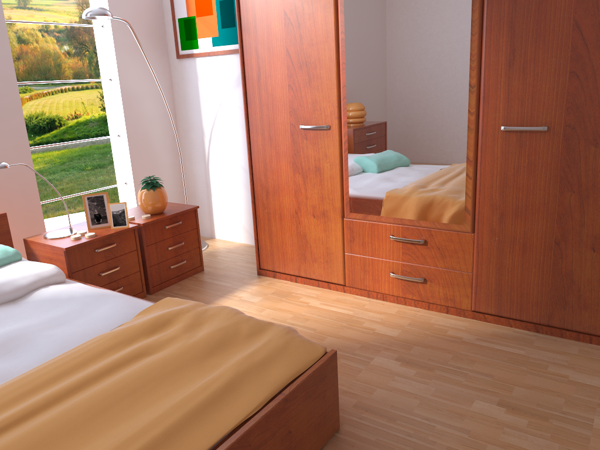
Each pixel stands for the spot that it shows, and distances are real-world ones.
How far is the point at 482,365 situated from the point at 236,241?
2200 millimetres

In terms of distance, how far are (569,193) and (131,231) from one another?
2.14 metres

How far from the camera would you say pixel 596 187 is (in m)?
2.05

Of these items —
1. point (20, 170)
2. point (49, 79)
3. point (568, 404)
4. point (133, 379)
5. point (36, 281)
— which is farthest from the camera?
point (49, 79)

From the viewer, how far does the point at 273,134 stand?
286cm

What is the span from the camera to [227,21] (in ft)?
11.1

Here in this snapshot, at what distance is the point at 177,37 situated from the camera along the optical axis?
12.1ft

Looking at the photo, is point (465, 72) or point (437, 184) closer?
point (465, 72)

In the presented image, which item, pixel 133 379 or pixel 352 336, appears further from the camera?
pixel 352 336

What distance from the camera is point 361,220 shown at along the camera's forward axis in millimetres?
2698

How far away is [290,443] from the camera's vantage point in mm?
1507

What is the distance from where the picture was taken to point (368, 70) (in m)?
2.45

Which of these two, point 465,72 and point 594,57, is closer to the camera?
point 594,57

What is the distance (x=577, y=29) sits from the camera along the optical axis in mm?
1947

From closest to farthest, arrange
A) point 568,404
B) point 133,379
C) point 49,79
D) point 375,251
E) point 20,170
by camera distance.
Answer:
point 133,379, point 568,404, point 375,251, point 20,170, point 49,79

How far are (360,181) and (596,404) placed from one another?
4.53 ft

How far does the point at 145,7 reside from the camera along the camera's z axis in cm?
356

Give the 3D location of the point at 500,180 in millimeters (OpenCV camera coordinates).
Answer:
(867, -191, 2245)

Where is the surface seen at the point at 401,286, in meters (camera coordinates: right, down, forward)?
(0.52, 0.32, 2.66)

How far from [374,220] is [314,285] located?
0.57 m

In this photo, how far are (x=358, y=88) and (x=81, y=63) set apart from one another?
3565 millimetres

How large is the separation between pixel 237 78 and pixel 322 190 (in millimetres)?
1196

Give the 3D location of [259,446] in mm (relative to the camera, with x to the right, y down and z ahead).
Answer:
(-106, 587, 1379)
